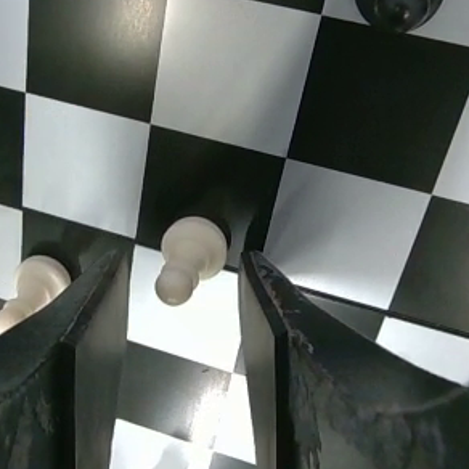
Camera-to-board at (84,166) range?
15.4 centimetres
How far should the jaws open to grab the white pawn at (188,251)?
1.4 centimetres
